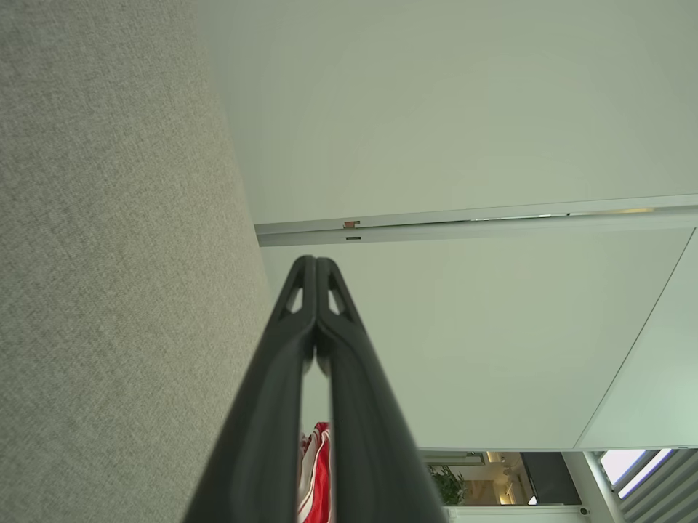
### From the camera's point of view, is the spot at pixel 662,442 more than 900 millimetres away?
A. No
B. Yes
B

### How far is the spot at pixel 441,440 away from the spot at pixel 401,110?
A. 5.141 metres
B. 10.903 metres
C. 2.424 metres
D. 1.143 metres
D

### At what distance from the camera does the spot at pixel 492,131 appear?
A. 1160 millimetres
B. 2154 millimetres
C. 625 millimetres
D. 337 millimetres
C

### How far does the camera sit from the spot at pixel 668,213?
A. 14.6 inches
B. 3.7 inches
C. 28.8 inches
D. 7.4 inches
C

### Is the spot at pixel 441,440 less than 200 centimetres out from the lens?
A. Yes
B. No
A

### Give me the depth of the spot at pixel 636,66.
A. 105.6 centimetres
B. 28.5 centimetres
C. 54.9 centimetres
C

